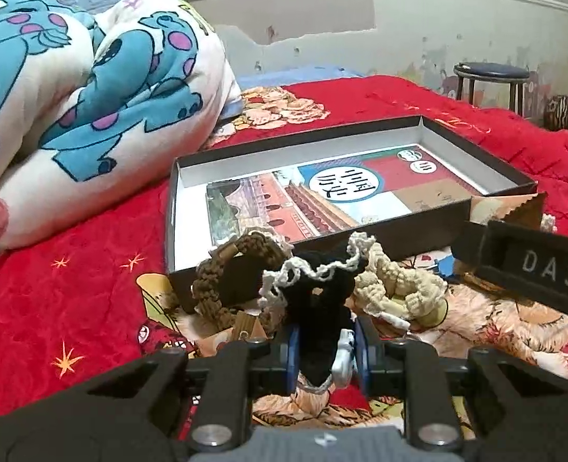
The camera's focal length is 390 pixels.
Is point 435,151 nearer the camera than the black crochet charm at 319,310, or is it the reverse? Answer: black crochet charm at 319,310
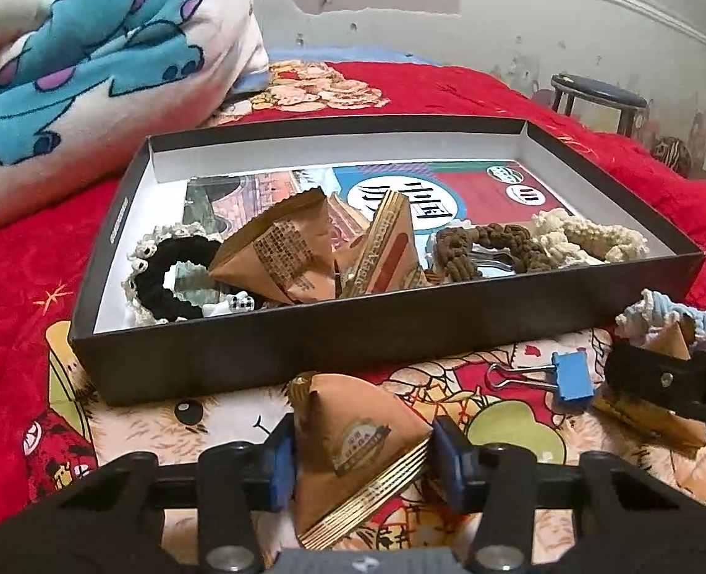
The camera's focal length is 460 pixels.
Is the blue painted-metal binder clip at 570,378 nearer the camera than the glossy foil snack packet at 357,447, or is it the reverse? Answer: glossy foil snack packet
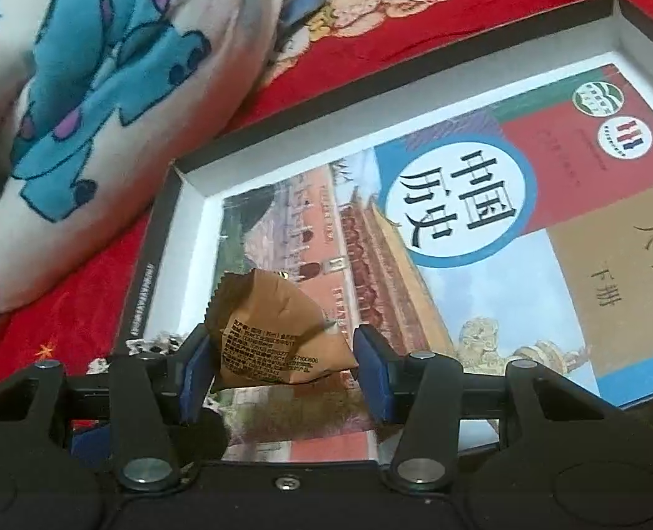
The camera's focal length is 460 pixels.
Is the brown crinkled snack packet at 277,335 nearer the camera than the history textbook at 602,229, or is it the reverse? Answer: brown crinkled snack packet
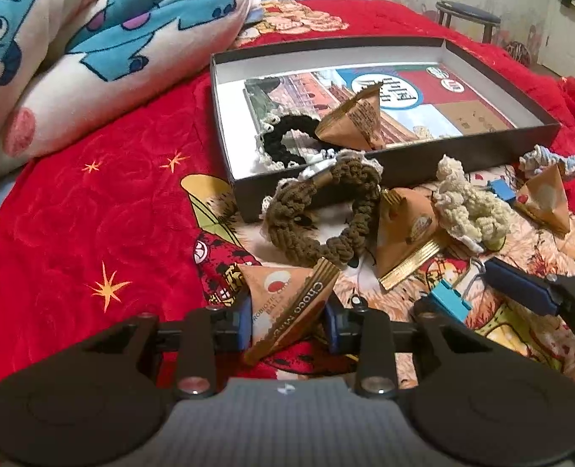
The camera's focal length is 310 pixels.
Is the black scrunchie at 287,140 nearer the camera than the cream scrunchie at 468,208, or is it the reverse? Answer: cream scrunchie
